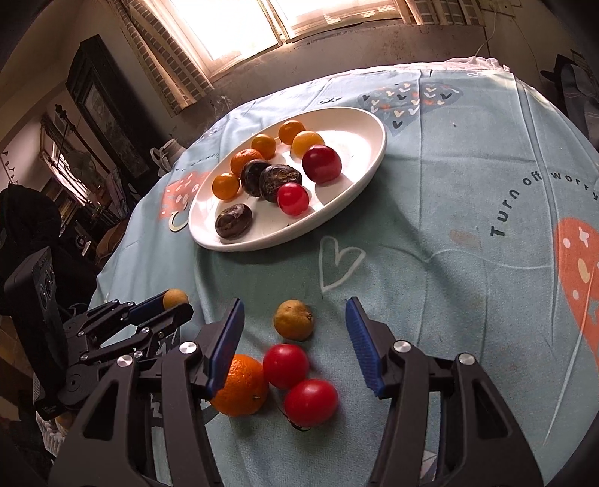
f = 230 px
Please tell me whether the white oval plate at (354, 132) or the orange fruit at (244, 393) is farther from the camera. The white oval plate
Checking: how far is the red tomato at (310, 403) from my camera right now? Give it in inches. ~4.0 inches
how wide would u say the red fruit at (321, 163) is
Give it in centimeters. ~3.7 centimeters
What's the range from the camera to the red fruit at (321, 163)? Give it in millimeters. ~211 millimeters
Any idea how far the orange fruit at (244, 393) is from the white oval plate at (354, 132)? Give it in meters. ~0.287 meters
